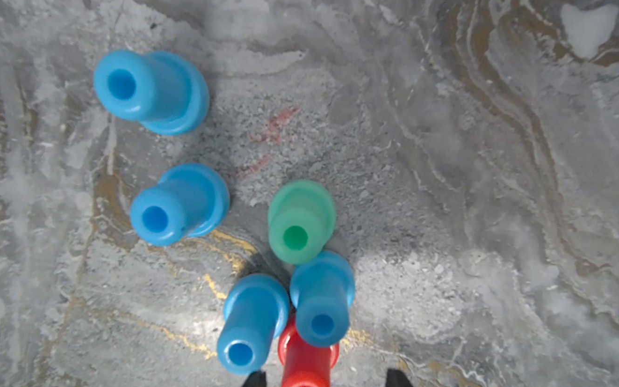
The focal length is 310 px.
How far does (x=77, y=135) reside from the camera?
0.13m

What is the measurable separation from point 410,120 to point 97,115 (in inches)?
4.84

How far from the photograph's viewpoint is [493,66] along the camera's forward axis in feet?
0.39

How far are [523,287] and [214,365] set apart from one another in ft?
0.47

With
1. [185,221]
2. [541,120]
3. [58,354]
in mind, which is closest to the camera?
[185,221]

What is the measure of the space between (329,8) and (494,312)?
5.44 inches

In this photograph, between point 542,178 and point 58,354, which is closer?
point 542,178

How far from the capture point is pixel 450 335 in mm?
137

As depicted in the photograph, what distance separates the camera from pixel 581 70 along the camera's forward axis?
0.12 m

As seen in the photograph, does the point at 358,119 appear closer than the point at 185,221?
No

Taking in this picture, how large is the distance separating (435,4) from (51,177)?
16.4 centimetres

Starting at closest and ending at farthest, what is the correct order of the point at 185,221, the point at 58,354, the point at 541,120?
1. the point at 185,221
2. the point at 541,120
3. the point at 58,354

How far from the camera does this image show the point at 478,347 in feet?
0.45

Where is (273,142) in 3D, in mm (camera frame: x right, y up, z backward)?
(-14, 19, -128)

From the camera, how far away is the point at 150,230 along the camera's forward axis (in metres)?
0.10

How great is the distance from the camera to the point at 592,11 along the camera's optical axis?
11.5 cm

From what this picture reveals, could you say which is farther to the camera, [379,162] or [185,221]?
[379,162]

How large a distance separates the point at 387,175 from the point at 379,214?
0.051 ft

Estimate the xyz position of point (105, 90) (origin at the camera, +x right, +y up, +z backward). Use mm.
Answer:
(-56, 26, -92)

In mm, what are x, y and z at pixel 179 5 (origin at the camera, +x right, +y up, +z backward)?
(-47, 64, -123)

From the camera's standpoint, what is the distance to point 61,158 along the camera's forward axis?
0.13 metres

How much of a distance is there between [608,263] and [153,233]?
0.18 metres

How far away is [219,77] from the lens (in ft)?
0.41
